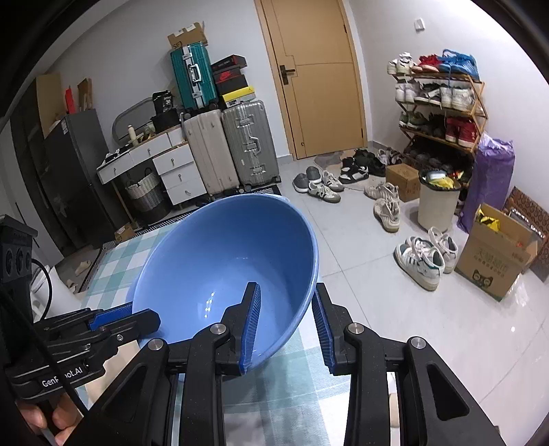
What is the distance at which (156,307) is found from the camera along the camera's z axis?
7.17 inches

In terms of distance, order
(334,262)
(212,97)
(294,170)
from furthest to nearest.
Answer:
(294,170) → (212,97) → (334,262)

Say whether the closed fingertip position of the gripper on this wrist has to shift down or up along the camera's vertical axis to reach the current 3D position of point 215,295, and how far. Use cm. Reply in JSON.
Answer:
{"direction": "down", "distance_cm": 3.0}

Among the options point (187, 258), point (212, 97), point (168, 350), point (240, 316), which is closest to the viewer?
point (168, 350)

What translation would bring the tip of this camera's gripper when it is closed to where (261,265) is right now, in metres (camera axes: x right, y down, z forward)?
(-0.024, -0.007, 0.086)

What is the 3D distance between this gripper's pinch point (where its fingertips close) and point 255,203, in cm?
11.9

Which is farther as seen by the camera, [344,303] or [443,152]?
[443,152]

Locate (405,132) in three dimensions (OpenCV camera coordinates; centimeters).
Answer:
(108.1, -92.6, 148.8)

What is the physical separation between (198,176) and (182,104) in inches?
29.65

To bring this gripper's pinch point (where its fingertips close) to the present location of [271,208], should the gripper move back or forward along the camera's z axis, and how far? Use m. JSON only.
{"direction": "forward", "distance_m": 0.078}

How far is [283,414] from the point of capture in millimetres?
214

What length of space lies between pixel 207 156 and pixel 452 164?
6.631 feet

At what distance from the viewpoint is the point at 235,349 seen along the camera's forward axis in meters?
0.071

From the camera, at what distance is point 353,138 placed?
251.2 centimetres

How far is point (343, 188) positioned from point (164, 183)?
1.703 meters

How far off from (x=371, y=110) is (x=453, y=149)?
57.80 inches

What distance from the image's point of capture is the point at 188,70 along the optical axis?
1.251 metres

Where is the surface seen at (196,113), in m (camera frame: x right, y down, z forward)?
(-0.794, -1.104, 1.542)

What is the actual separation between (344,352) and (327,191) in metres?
1.618

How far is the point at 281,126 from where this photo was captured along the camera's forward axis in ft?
7.429

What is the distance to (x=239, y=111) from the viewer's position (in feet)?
5.096

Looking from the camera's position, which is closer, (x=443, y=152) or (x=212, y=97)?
(x=443, y=152)

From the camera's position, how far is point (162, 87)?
155.0cm

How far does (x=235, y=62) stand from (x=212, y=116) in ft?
1.983

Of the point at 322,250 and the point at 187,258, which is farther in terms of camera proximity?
the point at 322,250

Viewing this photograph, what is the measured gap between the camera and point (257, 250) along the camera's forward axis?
0.730 feet

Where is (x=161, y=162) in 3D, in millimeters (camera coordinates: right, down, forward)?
(-1175, -702, 1677)
